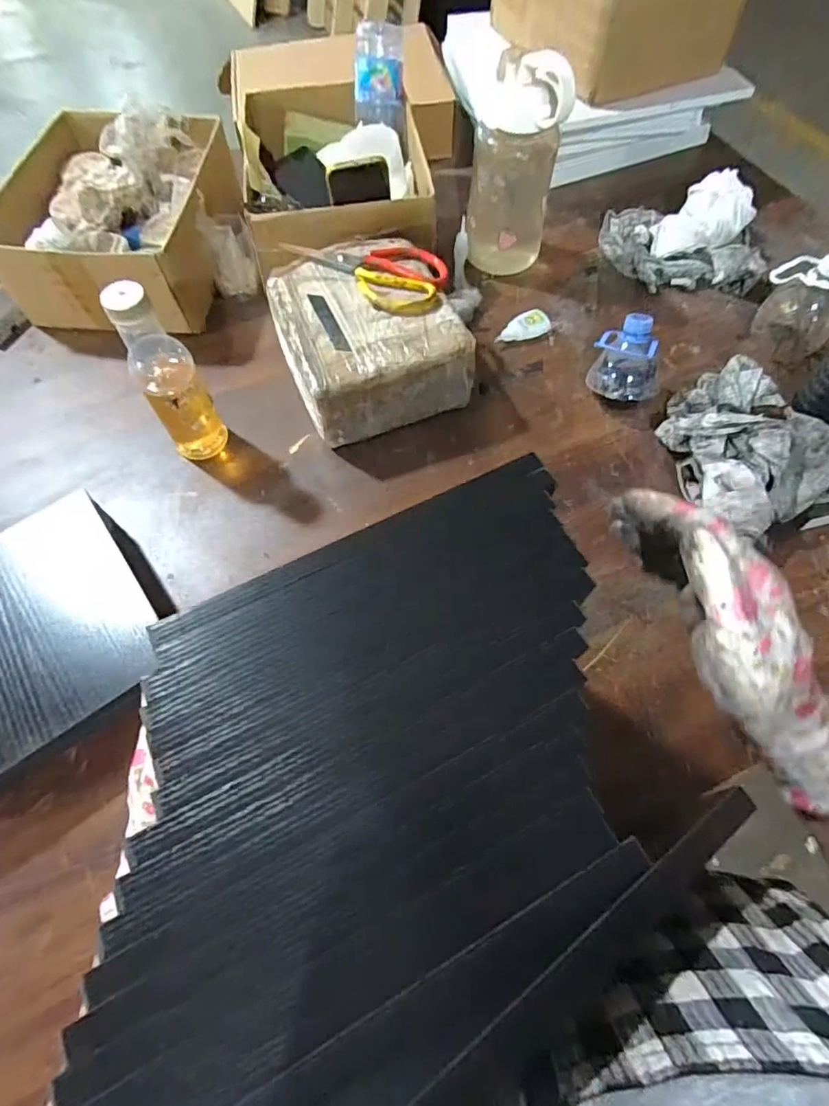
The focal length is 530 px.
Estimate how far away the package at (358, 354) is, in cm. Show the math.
Opposite edges: (301, 260), (362, 442)
Actual size ≈ 24.3 cm
Apparent size = sqrt((362 - 301)^2 + (442 - 260)^2) = 192 px
Depth = focal length * actual size / apparent size = 530 * 24.3 / 192 = 67.1 cm
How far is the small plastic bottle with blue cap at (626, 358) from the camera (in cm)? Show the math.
Opposite edges: (631, 313), (630, 403)
Actual size ≈ 11.2 cm
Apparent size = sqrt((631 - 630)^2 + (403 - 313)^2) = 90 px
Depth = focal length * actual size / apparent size = 530 * 11.2 / 90 = 66.0 cm
